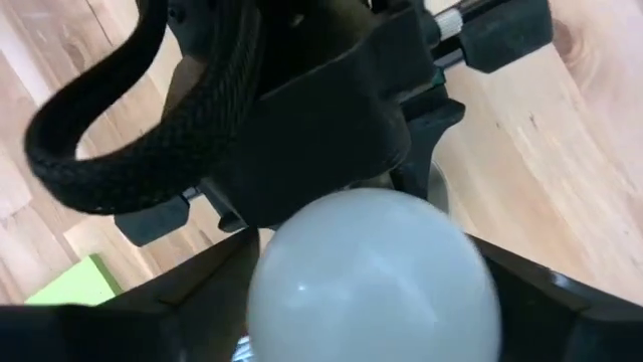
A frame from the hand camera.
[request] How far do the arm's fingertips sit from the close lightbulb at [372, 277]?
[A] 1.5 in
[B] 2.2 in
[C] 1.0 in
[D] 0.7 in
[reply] [A]
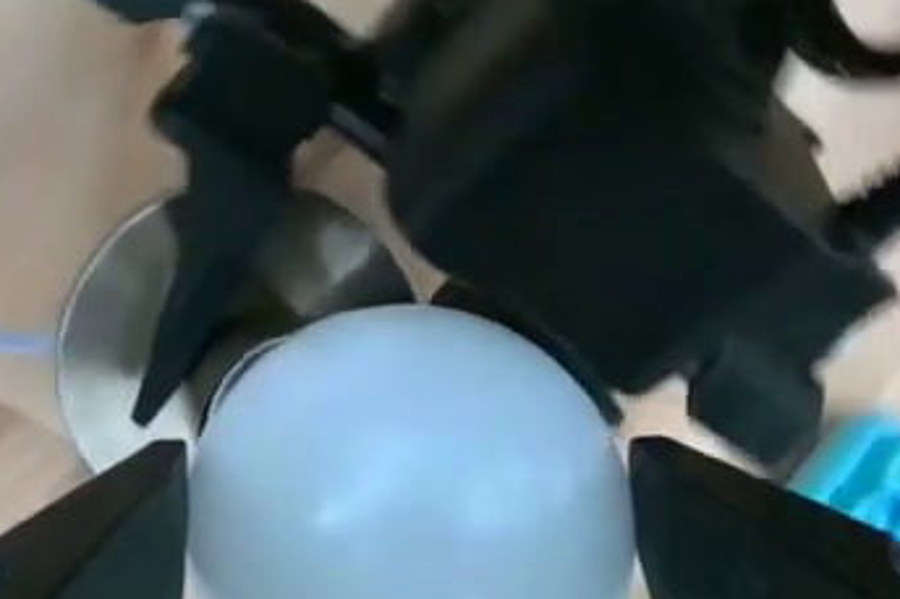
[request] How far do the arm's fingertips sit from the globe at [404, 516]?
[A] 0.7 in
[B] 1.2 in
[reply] [A]
